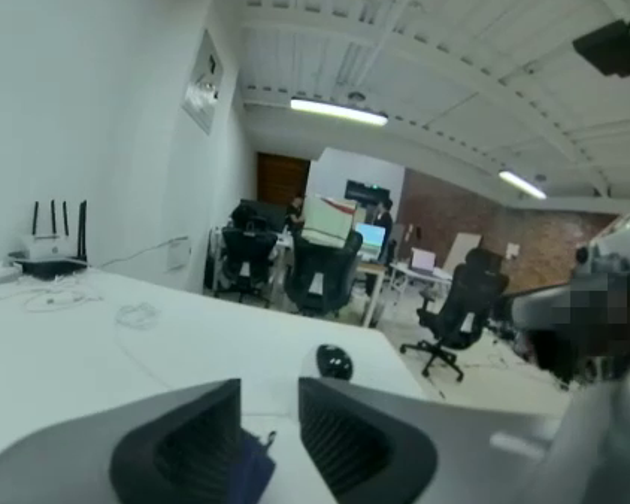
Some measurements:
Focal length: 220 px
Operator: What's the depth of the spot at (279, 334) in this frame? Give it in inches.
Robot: Depth: 19.5 in.
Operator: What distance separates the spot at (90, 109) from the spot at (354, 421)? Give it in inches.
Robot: ~47.7 in
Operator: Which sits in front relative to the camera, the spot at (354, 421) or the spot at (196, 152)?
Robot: the spot at (354, 421)
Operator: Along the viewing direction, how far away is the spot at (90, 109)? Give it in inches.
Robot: Somewhere near 21.9 in.
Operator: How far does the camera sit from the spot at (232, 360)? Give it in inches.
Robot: It's about 13.9 in away.
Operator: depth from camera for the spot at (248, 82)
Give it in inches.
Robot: The depth is 105.9 in.
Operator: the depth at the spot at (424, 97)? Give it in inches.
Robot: It's roughly 99.3 in from the lens.
